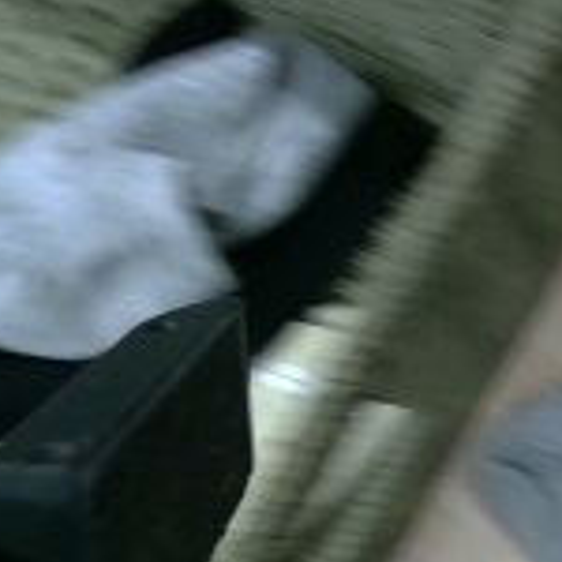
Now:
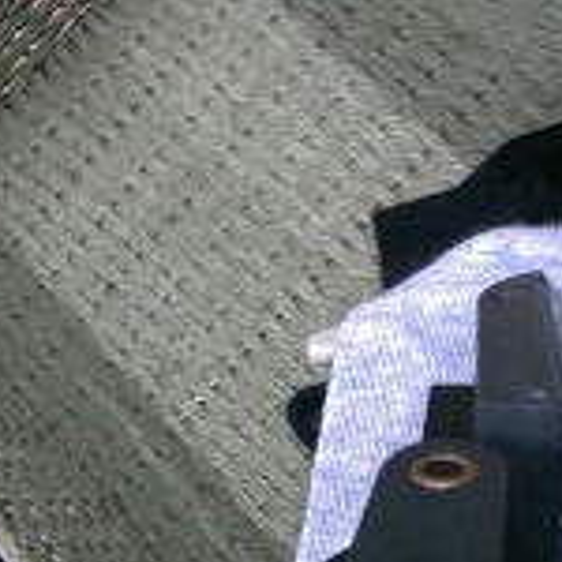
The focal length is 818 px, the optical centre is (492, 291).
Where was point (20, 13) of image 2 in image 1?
out of view
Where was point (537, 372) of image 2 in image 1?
on the gripper
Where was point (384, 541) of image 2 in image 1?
on the gripper
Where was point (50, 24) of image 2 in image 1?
out of view
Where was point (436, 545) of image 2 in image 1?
on the gripper
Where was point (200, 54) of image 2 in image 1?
out of view
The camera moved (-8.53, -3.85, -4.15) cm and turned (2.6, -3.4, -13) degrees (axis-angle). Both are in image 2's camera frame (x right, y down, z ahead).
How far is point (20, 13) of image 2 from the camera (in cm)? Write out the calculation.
Same point in image 1: out of view, so can't triangulate
Depth ≈ 36.6 cm
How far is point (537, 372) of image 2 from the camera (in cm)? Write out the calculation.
Same point in image 1: it moves with the camera, so can't triangulate
Depth ≈ 8.6 cm
